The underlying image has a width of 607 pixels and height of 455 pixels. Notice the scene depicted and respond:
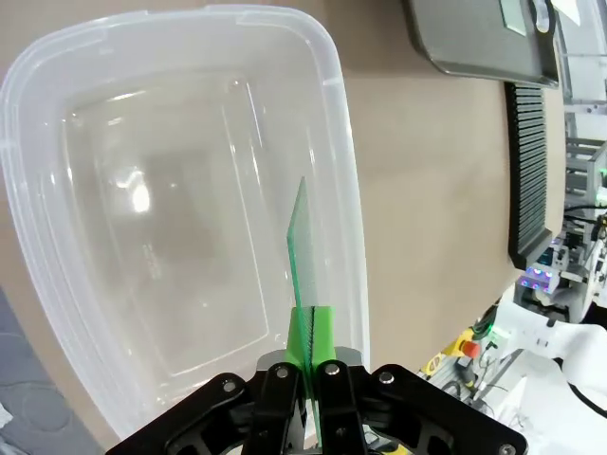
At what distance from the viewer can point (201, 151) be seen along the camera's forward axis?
0.907 ft

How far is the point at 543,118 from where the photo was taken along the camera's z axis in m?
0.605

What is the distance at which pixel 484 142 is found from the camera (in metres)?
0.508

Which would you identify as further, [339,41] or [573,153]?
[573,153]

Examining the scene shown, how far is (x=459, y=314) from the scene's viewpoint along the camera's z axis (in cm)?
56.9

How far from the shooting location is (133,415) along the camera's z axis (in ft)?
0.926

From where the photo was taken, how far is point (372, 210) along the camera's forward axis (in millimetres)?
397

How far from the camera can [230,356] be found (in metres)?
0.331

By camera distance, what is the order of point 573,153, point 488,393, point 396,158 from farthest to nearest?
point 573,153
point 488,393
point 396,158

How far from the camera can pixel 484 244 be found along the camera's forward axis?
1.855 ft

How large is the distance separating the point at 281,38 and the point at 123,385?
32.6cm

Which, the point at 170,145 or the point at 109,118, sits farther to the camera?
the point at 170,145

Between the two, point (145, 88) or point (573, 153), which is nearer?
point (145, 88)

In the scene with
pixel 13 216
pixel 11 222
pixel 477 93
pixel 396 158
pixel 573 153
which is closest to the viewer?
pixel 13 216

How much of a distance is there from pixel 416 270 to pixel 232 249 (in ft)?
0.910

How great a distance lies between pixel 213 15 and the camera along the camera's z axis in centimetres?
16.5

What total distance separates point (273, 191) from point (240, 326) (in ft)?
0.449

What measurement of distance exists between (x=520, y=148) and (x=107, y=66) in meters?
0.652

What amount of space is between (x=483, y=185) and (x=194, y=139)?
18.54 inches

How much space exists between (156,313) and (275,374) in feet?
0.690

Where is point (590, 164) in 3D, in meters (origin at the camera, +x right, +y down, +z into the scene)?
(1.941, -0.460, 1.714)

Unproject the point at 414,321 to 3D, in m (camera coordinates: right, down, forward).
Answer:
(0.169, 0.136, 0.492)

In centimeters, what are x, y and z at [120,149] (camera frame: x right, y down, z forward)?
(-14.4, -6.6, 24.0)
